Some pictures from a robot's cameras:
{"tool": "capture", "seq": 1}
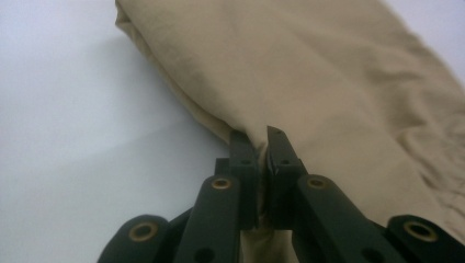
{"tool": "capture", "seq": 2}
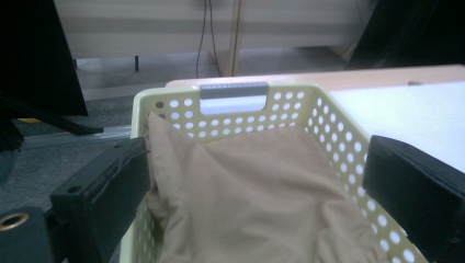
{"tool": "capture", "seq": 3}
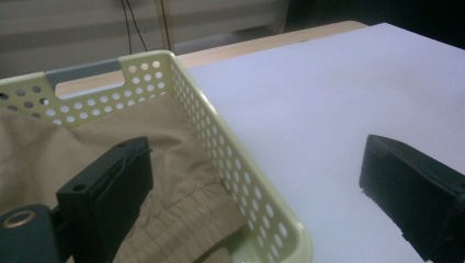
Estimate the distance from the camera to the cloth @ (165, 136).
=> About 25.7 cm
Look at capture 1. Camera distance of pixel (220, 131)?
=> About 10.7 cm
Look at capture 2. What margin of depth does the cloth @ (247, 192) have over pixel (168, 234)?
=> About 6.4 cm
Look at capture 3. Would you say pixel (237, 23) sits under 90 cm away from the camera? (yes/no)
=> No
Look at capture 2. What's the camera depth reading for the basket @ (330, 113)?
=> About 26.3 cm
